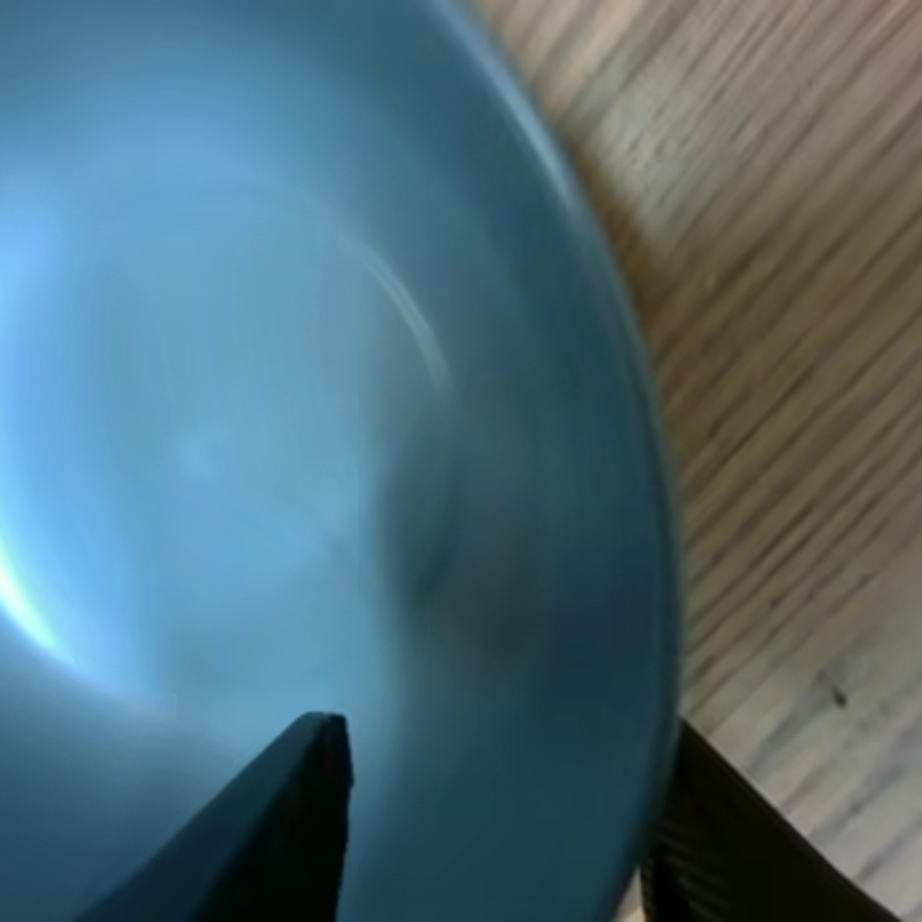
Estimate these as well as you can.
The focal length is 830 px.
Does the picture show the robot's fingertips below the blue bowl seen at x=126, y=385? Yes
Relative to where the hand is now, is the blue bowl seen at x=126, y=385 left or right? Left
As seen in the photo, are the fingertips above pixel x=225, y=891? Yes
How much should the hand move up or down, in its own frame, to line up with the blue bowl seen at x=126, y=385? 2 centimetres up
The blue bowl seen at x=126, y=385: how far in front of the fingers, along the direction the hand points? 6 centimetres
